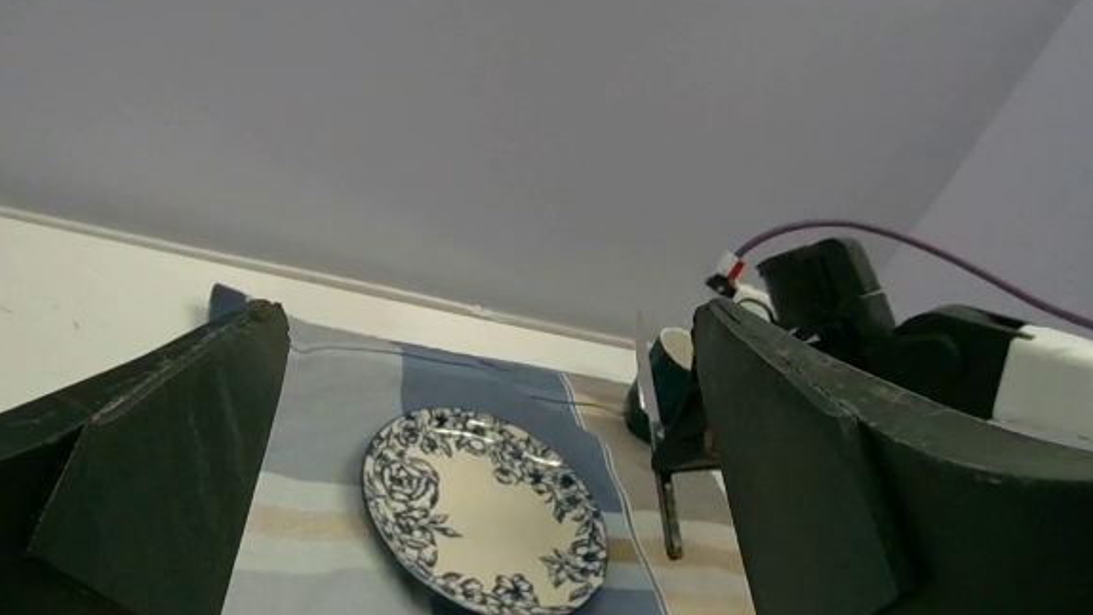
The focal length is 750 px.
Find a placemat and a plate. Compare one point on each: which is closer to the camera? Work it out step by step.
Placemat: at (320, 600), depth ≈ 48.8 cm
Plate: at (473, 503), depth ≈ 61.8 cm
Depths: 48.8 < 61.8
Closer to the camera: placemat
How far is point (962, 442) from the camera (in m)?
0.074
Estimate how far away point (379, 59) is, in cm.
73.1
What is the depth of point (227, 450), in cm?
12.1
